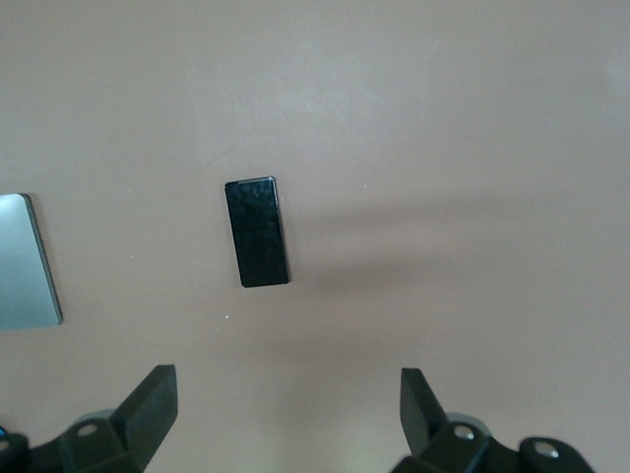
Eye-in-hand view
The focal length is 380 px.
With respect to the fingers, the slim black phone @ (252, 197) is located on the left.
The approach depth from the fingertips to the slim black phone @ (252, 197) is about 39 cm.
